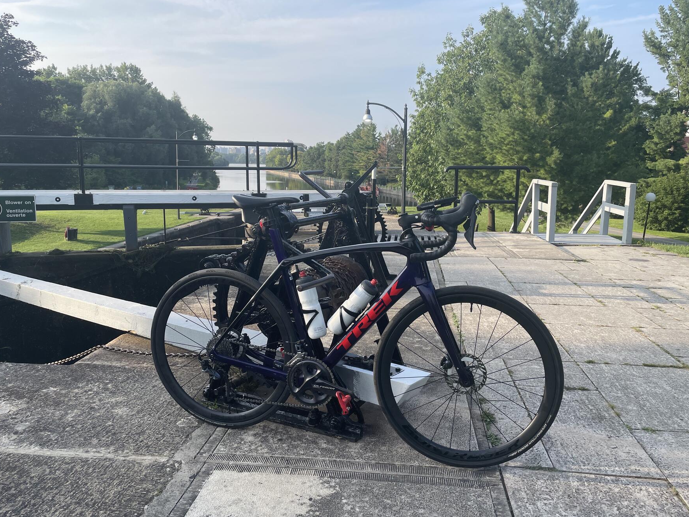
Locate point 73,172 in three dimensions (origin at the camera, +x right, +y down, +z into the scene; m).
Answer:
(-16.26, -5.20, 33.72)

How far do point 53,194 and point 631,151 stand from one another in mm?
27767

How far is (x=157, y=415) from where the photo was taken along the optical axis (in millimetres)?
2934

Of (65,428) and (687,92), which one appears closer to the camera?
(65,428)

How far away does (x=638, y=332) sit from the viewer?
171 inches

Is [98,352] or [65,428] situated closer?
[65,428]

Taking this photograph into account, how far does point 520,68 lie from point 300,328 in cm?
2976

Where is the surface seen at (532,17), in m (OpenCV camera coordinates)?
(9.92, -12.72, 29.24)

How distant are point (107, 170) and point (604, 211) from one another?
48.6m

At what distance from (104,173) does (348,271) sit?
45948 millimetres

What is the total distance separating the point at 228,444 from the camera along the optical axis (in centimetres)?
265

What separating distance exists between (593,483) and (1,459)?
8.48 feet

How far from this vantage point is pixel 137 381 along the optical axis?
11.0 feet

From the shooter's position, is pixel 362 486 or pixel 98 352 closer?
pixel 362 486

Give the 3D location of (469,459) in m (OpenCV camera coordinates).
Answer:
(0.55, 0.88, 2.41)

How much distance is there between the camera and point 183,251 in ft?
23.3

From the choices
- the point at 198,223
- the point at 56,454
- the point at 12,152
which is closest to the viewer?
the point at 56,454

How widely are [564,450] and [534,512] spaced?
543 mm

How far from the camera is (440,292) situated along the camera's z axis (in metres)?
2.44

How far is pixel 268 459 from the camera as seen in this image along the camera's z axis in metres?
2.50

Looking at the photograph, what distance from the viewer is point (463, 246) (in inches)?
347

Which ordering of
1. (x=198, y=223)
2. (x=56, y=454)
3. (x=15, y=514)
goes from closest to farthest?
(x=15, y=514), (x=56, y=454), (x=198, y=223)

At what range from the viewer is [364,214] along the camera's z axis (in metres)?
4.34
